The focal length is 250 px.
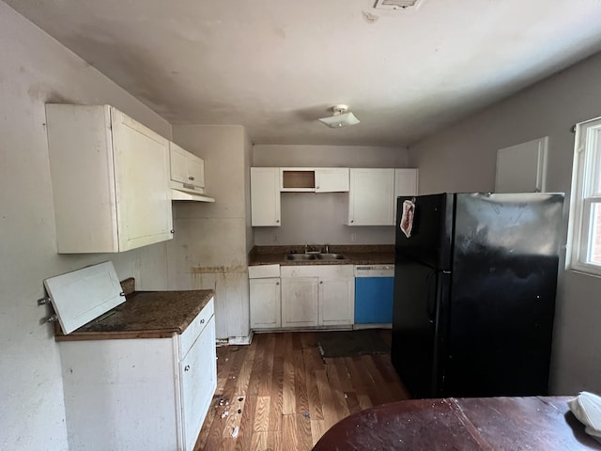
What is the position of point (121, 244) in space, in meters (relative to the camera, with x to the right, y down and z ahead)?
(-0.96, 0.10, 1.36)

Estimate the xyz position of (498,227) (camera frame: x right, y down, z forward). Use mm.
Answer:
(1242, 15, 1592)

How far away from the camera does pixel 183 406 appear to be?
1.42 meters

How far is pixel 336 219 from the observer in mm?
3727

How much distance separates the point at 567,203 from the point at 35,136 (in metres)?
3.03

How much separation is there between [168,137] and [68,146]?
1.47 metres

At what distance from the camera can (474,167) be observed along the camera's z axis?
2.42m

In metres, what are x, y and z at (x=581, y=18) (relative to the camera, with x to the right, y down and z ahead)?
(1.28, -0.94, 1.16)

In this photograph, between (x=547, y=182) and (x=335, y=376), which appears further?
(x=335, y=376)

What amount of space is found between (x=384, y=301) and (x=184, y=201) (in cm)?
266

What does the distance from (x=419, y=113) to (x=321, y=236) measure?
199cm

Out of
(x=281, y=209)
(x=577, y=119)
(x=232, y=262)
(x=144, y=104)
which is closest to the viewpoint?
(x=577, y=119)

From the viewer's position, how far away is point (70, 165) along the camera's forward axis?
1280 mm

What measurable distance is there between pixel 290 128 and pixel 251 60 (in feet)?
4.43

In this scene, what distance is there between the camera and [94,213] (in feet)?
4.27

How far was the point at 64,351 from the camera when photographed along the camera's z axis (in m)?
1.34

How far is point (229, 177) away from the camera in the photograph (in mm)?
2762

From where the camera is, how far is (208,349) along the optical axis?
1.88m

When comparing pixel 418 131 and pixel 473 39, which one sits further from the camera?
pixel 418 131

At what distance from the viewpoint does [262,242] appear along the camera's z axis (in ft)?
12.0

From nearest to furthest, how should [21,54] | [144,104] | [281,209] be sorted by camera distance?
[21,54] → [144,104] → [281,209]

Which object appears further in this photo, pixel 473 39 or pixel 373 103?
pixel 373 103

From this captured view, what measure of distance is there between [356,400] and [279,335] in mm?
1280
